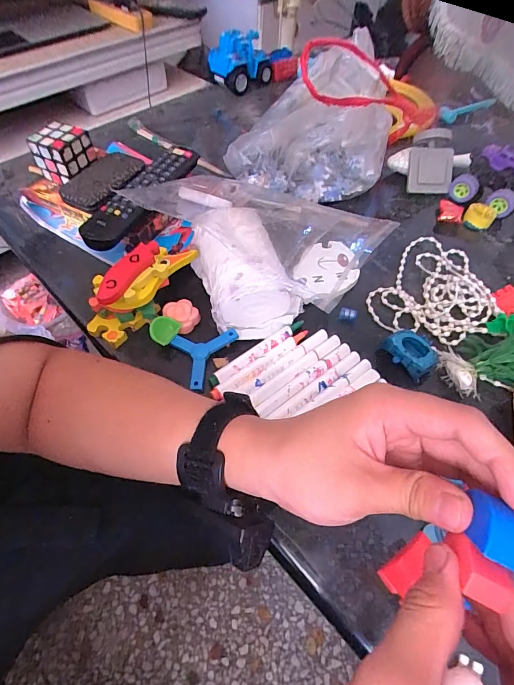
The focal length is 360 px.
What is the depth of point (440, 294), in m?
0.383
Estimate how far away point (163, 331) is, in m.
0.346
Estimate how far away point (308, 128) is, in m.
0.402
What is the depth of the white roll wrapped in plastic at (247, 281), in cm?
36.8
